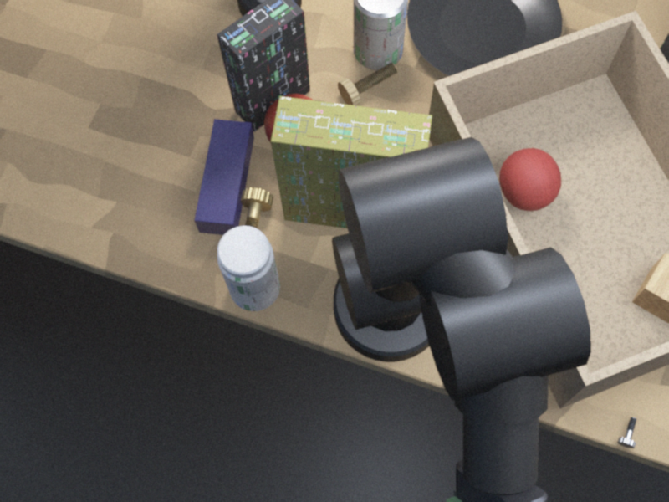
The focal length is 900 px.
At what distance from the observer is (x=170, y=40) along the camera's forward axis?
120.1 centimetres

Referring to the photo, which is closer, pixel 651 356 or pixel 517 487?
pixel 517 487

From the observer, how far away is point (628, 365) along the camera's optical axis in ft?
2.99

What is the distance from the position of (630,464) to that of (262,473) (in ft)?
2.53

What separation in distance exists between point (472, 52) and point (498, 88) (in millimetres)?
115

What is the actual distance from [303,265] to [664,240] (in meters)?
0.44

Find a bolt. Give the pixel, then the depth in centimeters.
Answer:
[363,84], 114.2 centimeters

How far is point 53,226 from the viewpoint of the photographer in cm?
110.6

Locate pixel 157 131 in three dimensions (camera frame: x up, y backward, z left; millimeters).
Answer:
(153, -1151, 227)

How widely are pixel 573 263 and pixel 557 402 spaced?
0.557 feet

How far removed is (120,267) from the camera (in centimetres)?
108.6

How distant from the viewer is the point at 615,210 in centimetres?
109.9

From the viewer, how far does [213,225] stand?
3.514 feet

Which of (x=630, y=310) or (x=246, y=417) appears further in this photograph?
(x=246, y=417)

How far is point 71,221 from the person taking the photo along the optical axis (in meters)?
1.11

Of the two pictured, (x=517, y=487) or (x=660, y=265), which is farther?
(x=660, y=265)

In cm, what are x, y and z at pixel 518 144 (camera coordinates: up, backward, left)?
(13.4, -113.3, -23.1)

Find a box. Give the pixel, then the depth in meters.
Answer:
[332,147], 0.908 meters

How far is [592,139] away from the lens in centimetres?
113.4
